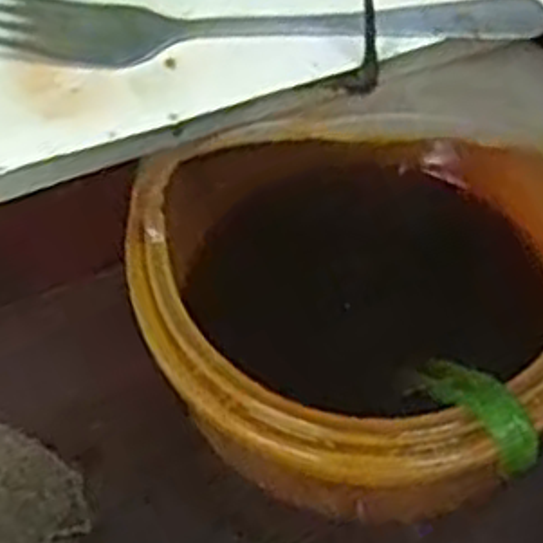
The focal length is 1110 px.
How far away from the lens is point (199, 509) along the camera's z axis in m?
0.630

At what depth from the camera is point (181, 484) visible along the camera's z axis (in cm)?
63.5

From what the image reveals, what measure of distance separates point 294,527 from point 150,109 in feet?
1.141

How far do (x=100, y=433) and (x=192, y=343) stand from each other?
0.244 m

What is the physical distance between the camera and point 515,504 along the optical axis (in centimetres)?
62.0

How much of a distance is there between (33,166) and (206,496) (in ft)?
1.118

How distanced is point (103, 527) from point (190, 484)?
0.054 meters

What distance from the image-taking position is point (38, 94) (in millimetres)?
336

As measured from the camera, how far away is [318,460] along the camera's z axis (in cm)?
41.5

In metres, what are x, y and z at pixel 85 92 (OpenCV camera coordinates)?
(-0.057, -0.054, 0.336)

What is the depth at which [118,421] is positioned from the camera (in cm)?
65.0

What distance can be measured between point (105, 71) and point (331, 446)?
164 millimetres

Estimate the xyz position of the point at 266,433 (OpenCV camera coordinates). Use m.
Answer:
(-0.002, 0.060, 0.418)

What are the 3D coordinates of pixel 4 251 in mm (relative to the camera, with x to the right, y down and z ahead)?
(-162, -12, 674)

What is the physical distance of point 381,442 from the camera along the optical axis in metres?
0.415

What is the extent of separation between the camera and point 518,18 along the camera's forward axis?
34.2cm

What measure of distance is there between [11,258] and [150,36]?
14.12 inches

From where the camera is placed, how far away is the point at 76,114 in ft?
1.093
